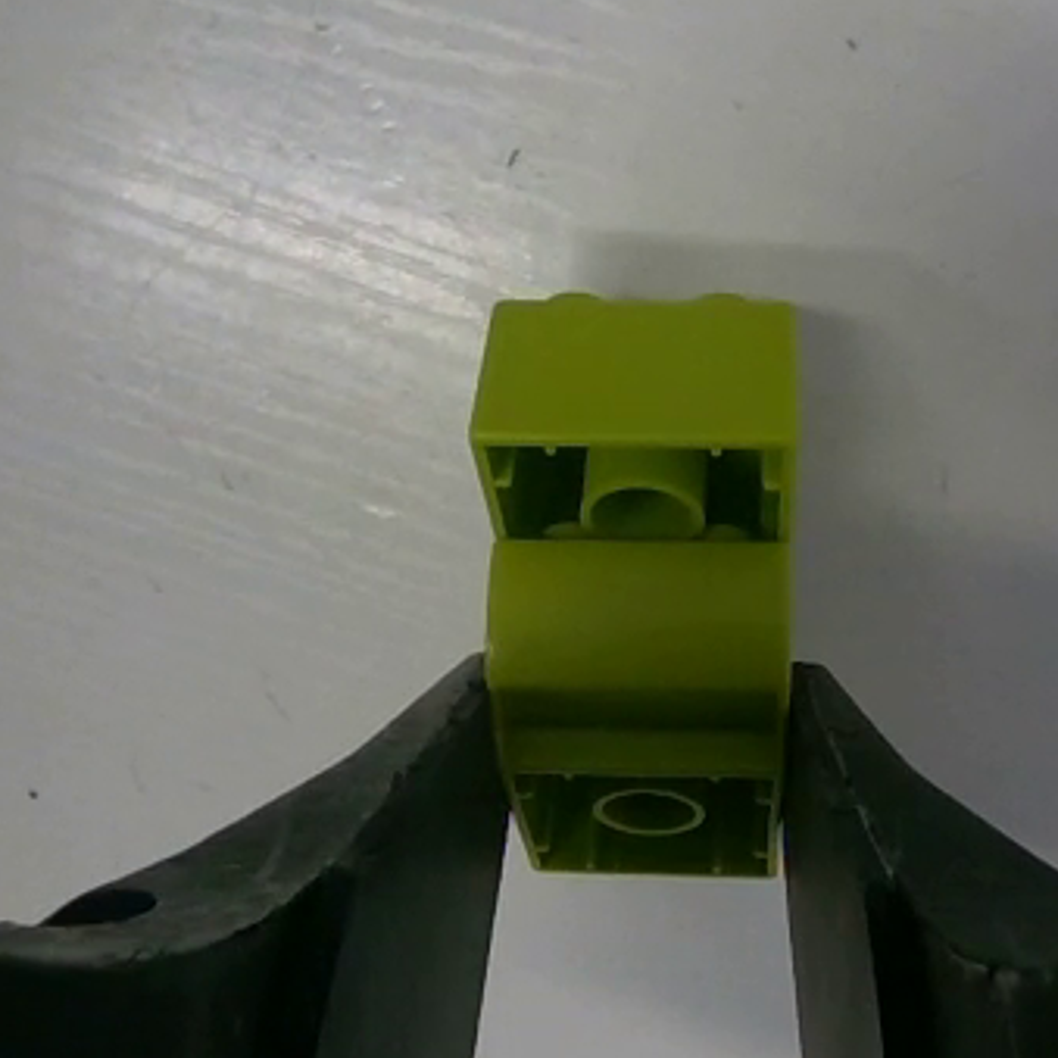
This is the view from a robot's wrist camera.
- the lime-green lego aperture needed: 3.1 cm
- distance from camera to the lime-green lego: 12.6 cm
